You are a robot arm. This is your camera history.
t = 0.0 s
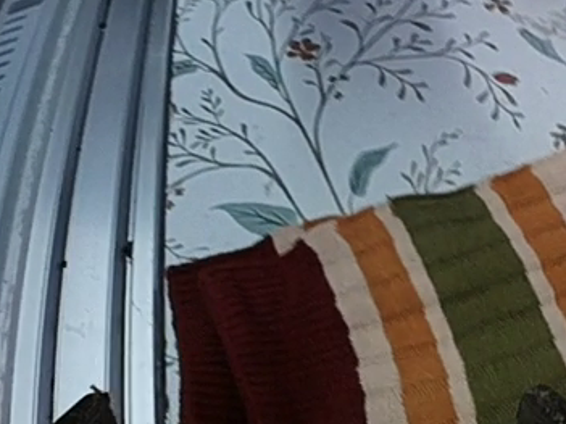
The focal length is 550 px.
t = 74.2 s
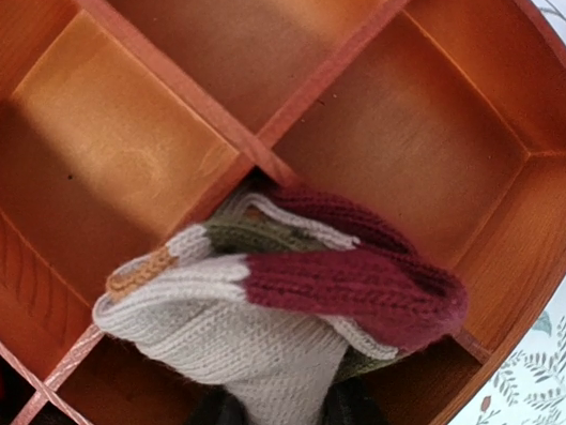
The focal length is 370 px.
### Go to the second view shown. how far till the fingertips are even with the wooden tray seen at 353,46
0.018 m

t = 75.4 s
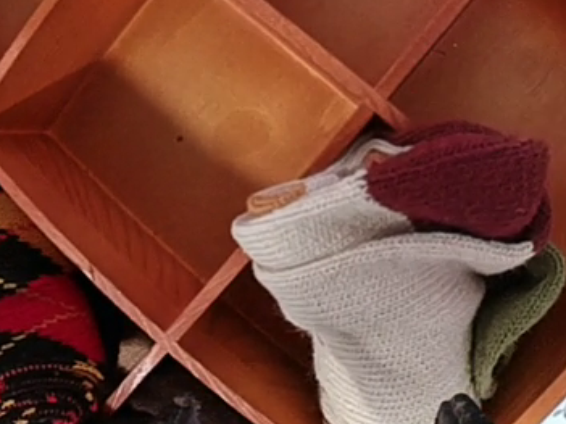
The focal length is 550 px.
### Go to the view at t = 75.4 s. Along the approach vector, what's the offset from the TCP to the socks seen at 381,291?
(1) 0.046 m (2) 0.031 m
2

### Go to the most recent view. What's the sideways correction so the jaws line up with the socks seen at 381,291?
Right 0.014 m

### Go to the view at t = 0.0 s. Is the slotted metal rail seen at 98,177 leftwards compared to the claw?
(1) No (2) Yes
2

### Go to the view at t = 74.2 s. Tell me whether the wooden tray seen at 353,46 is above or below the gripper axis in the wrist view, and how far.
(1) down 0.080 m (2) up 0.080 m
2

